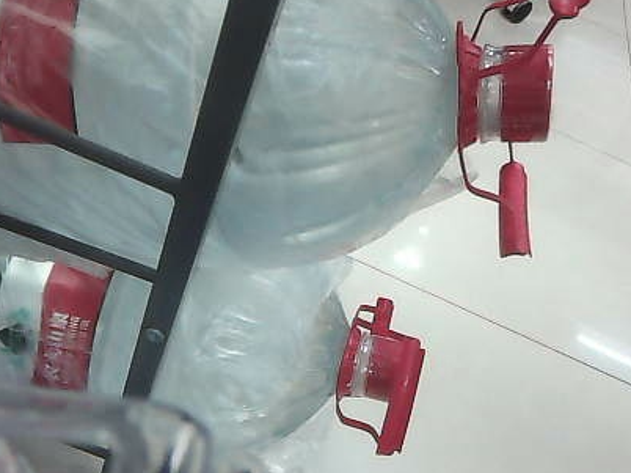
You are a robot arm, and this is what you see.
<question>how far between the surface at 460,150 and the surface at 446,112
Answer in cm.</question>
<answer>That's roughly 3.0 centimetres.</answer>
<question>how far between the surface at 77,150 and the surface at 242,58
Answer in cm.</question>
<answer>That's roughly 14.4 centimetres.</answer>
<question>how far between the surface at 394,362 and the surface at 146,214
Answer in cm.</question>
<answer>That's roughly 31.1 centimetres.</answer>
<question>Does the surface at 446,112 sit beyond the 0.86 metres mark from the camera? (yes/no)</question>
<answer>No.</answer>
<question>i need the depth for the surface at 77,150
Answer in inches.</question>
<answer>Around 15.7 inches.</answer>
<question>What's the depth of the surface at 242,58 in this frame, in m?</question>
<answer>0.303 metres, roughly.</answer>
